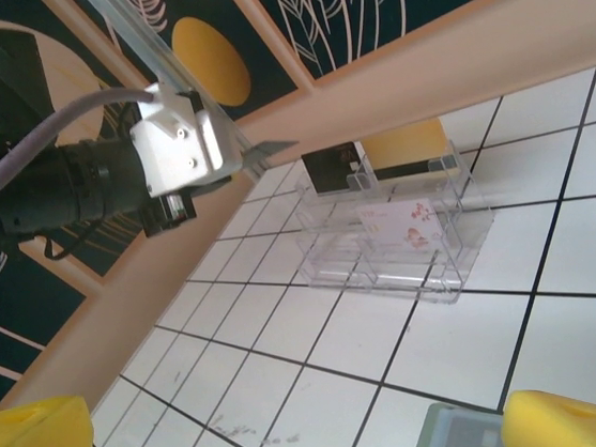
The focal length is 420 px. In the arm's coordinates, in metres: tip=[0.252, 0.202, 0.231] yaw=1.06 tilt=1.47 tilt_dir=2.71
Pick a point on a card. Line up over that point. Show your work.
Card: pixel (409, 225)
Spot straight below the gripper: below the image
Gap right in the image ≈ 0.020 m
Gap up in the image ≈ 0.285 m
Image right, in the arm's axes = (cos(yaw), sin(yaw)) = (cos(1.06), sin(1.06)) = (0.489, 0.872)
Image up, in the arm's axes = (-sin(yaw), cos(yaw)) = (-0.872, 0.489)
Move = gap right * image right + gap up * image up = 0.020 * (0.489, 0.872) + 0.285 * (-0.872, 0.489) = (-0.239, 0.157) m
Target = tip + move = (0.252, 0.202) + (-0.239, 0.157) = (0.013, 0.359) m
Length of the move = sqrt((-0.239)^2 + 0.157^2) = 0.286 m
Lined up to begin with (within 0.02 m)? 0.286 >= 0.02, so no
